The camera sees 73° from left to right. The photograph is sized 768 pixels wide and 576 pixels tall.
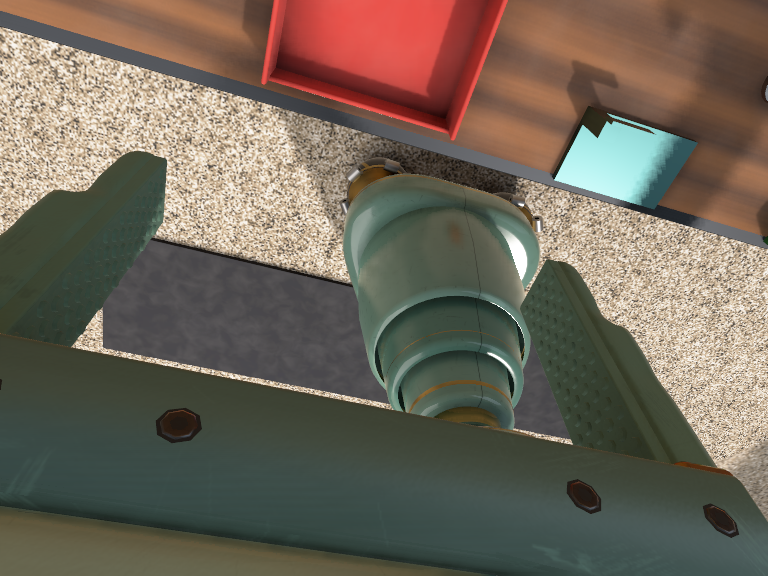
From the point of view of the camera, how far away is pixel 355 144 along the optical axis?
129.2 centimetres

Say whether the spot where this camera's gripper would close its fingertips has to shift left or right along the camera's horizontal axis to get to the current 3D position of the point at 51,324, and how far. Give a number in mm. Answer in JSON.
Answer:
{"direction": "left", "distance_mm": 52}

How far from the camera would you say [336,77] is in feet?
1.434

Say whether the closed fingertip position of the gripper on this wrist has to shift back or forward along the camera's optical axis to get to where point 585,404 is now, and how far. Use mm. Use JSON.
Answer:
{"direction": "back", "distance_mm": 32}

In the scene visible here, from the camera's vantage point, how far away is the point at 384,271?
1.007m

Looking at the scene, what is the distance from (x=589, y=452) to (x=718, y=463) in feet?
8.106

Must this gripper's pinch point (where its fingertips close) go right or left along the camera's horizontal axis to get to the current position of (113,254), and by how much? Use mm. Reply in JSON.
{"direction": "left", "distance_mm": 52}

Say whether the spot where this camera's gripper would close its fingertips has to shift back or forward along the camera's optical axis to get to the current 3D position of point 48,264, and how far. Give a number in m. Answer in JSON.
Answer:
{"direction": "back", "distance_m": 0.061}

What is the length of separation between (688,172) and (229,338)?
1403 mm

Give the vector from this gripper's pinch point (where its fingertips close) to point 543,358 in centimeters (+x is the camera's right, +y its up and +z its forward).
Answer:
(5.2, -3.4, -0.8)

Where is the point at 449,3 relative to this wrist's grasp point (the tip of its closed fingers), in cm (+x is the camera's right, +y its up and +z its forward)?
(5.9, 21.1, 25.5)

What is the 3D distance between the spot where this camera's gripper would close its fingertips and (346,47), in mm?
329

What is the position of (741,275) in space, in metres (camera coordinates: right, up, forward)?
(1.067, 0.037, 1.537)

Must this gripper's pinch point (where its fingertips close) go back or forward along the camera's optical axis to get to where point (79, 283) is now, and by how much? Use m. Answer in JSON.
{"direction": "back", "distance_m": 0.055}

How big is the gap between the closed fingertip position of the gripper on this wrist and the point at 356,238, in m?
1.005

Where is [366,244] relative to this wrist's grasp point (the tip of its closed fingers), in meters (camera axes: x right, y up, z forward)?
(-0.033, 0.084, 1.007)

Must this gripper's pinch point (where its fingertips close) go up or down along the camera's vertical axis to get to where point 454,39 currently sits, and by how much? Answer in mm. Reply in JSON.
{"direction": "up", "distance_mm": 189}

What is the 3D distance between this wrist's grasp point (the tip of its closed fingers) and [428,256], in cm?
82.4

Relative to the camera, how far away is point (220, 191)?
135.9 cm

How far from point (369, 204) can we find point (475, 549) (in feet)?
3.529
